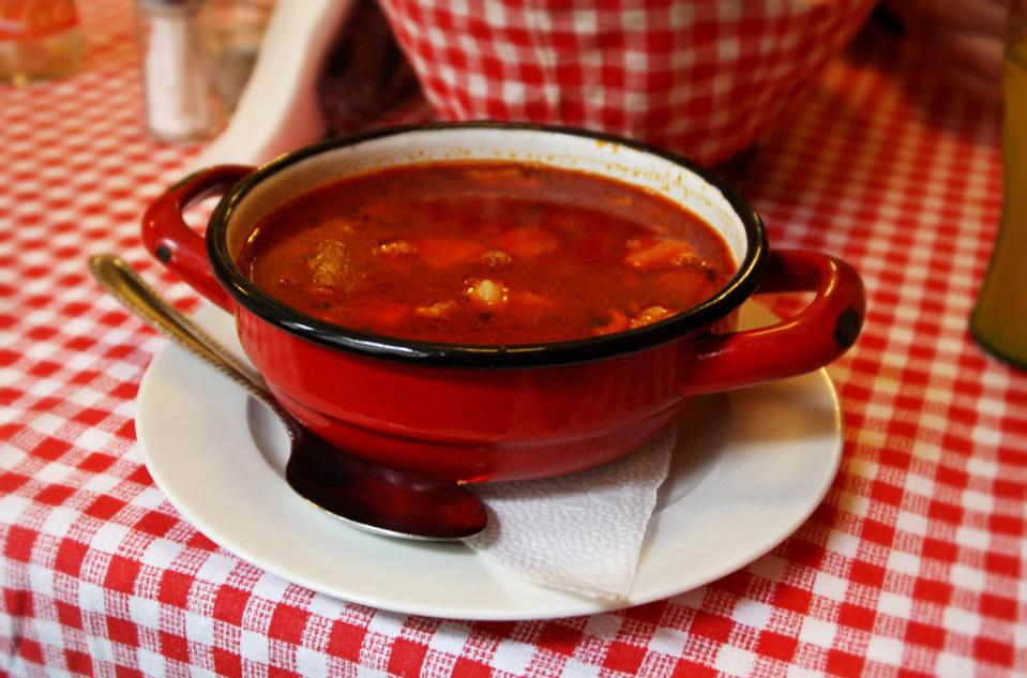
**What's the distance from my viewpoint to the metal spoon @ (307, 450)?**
46.3 centimeters

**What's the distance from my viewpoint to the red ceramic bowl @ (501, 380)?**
41.5 centimeters

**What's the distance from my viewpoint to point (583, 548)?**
42.9 centimeters

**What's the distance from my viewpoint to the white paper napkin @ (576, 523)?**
44.3 centimeters

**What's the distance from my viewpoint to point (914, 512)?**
48.4 centimeters

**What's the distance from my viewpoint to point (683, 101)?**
60.1 centimeters

